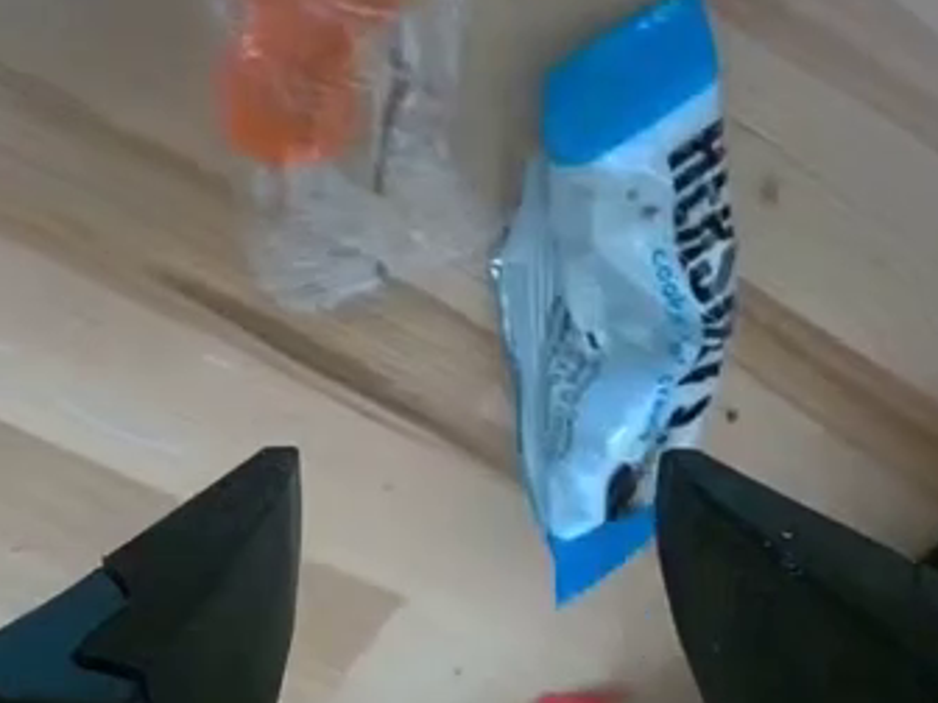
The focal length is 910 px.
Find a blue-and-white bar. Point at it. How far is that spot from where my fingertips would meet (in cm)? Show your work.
Where the fingertips would meet: at (505, 500), depth ≈ 10.9 cm
Blue-and-white bar: at (626, 294), depth ≈ 12.9 cm
Forward = object depth - fingertip depth = 12.9 - 10.9 = 2.0 cm
Right of the fingertips ≈ 1.9 cm
Down from the fingertips ≈ -2.6 cm
Straight-line distance = sqrt(forward^2 + right^2 + down^2) = sqrt(2.0^2 + 1.9^2 + (-2.6)^2) = 3.8 cm
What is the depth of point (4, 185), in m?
0.134
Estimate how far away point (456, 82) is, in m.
0.125
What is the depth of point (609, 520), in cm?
14.7
